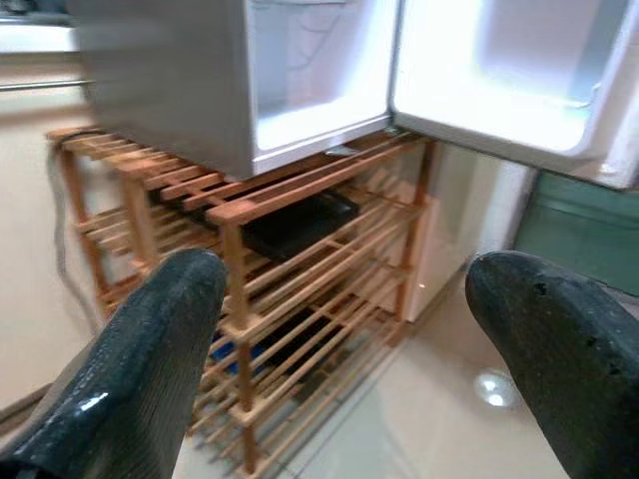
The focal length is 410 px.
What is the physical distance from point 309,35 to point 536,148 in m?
0.505

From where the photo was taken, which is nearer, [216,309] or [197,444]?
[216,309]

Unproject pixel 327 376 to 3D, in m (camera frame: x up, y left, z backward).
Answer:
(-0.354, -0.024, -1.002)

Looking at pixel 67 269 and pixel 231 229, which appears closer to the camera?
pixel 231 229

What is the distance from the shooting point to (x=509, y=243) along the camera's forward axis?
1.559 meters

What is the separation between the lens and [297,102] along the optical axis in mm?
816

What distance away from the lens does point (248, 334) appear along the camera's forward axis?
0.566 metres

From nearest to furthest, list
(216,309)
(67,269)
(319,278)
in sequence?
(216,309) → (319,278) → (67,269)

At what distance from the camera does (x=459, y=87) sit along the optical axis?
656mm

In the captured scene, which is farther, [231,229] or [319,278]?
[319,278]

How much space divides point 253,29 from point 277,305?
39.5 centimetres

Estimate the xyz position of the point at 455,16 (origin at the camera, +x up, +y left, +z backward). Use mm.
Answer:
(339, -214, -627)

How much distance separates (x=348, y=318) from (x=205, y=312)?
844 mm

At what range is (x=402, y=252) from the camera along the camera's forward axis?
1.021 meters

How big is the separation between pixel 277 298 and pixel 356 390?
0.512 meters

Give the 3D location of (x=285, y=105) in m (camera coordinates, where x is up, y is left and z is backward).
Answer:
(0.250, 0.065, -0.785)

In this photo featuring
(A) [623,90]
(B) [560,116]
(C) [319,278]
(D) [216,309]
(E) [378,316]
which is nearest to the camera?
(D) [216,309]

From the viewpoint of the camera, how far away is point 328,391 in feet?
3.229

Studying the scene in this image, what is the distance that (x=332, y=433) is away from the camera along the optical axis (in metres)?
0.921

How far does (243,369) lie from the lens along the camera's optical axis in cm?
61.4

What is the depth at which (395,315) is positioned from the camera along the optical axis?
1.141 meters

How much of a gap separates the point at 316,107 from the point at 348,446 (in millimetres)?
731

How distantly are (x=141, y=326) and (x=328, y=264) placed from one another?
0.716 metres
